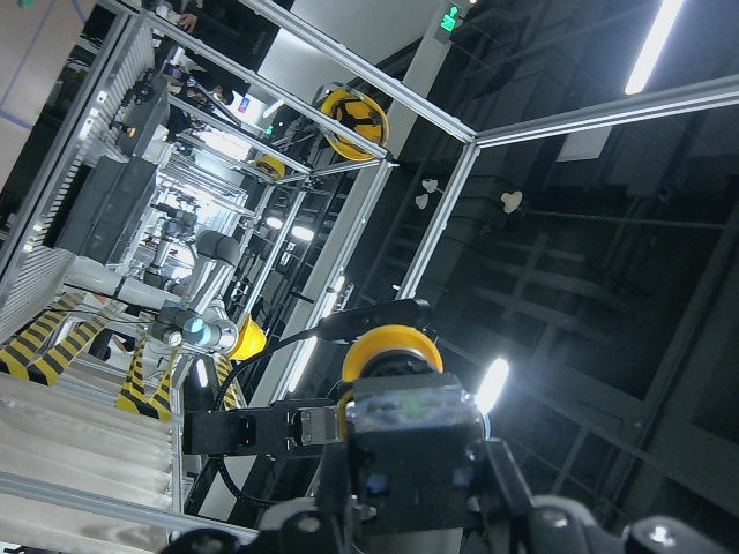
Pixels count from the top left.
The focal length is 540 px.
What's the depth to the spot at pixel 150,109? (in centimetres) About 209.6 centimetres.
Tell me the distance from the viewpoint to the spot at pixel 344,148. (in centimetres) The depth is 185.9 centimetres.
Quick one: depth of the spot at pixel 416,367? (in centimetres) Maybe 18.7 centimetres.
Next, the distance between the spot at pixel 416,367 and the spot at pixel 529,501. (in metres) Close to 0.073 metres.
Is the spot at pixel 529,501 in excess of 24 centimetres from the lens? no
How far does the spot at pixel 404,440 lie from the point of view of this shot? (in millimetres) About 143 millimetres.
